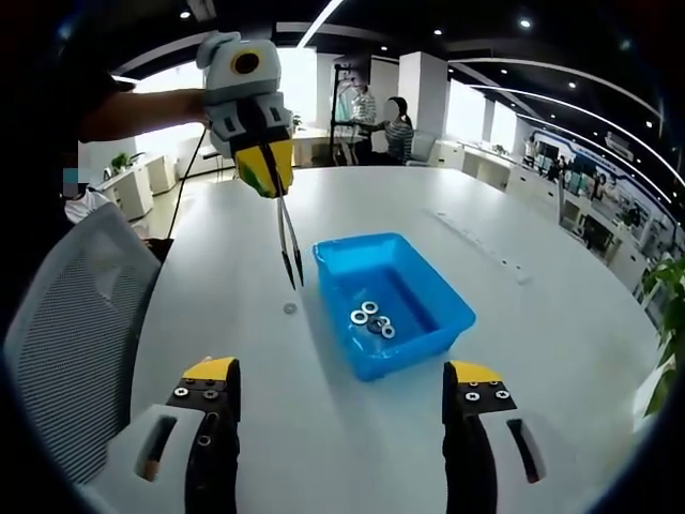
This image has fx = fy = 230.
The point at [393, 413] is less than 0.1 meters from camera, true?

no

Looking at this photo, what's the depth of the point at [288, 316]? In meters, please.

0.247 meters

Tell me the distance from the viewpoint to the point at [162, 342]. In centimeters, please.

19.0 centimeters

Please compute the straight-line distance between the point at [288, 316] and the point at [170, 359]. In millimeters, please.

152 millimeters

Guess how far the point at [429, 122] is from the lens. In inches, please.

137.1 inches

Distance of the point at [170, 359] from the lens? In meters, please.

0.175 meters

